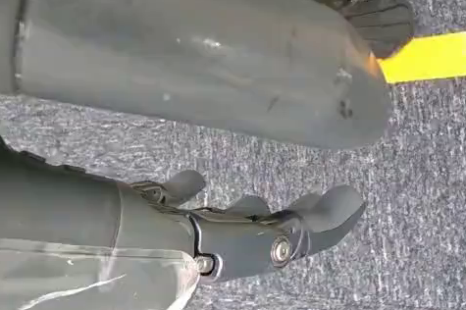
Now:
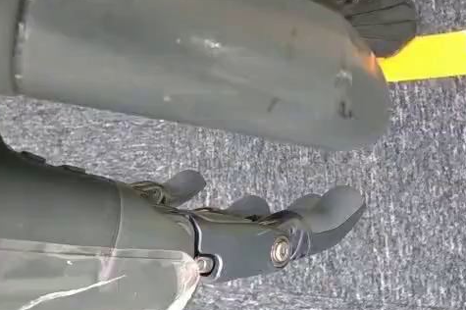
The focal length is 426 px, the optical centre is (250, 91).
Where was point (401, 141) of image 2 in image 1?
[399, 143]
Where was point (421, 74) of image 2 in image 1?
[419, 75]
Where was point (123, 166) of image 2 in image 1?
[121, 167]
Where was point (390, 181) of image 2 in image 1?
[388, 183]
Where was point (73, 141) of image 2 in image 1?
[71, 142]
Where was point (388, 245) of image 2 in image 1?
[385, 246]
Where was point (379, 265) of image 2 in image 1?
[376, 266]
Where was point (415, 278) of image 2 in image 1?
[412, 279]
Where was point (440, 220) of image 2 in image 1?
[438, 221]
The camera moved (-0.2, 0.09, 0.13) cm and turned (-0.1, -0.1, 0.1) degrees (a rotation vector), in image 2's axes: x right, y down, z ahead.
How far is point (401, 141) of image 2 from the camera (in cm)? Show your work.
In image 1: (399, 143)
Lens distortion: small
Corrected for the turn = (399, 143) rotated by (0.1, 0.1, -0.1) degrees = (400, 142)
Parallax in x = 400 − 401 = -1 px, too small to triangulate
Depth ≈ 61.8 cm
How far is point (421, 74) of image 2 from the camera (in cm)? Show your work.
In image 1: (419, 75)
Lens distortion: small
Corrected for the turn = (419, 75) rotated by (0.1, 0.1, -0.1) degrees = (420, 74)
Parallax in x = 420 − 421 = -1 px, too small to triangulate
Depth ≈ 61.6 cm
